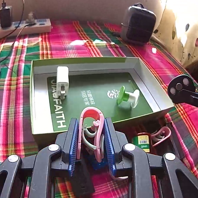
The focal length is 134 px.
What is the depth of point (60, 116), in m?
0.201
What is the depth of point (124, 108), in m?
0.235
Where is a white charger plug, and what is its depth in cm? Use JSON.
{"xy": [62, 84], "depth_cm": 21.1}
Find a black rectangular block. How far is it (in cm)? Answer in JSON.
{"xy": [82, 180], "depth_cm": 12.7}
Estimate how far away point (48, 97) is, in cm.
22.1
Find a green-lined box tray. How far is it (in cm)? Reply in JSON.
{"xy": [155, 89], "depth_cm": 26.1}
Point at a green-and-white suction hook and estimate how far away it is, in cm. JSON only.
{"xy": [126, 96], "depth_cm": 23.0}
